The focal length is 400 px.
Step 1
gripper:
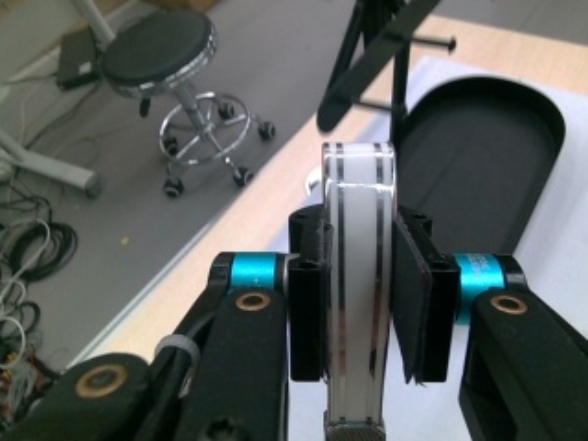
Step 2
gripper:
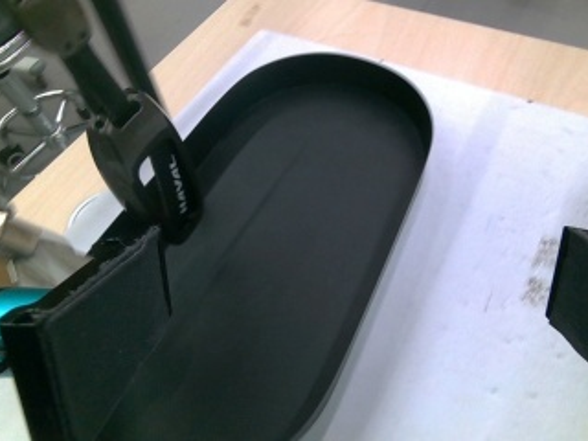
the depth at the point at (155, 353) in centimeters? 23
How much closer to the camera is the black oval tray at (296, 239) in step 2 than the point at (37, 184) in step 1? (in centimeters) 130
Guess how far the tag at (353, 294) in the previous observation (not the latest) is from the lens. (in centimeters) 9
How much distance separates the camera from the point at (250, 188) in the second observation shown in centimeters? 29
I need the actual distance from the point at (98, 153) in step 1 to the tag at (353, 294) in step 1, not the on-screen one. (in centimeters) 170
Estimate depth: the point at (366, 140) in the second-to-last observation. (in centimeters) 47
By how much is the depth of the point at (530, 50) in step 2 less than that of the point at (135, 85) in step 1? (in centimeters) 64
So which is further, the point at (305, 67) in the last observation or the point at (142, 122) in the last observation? point at (305, 67) in the last observation
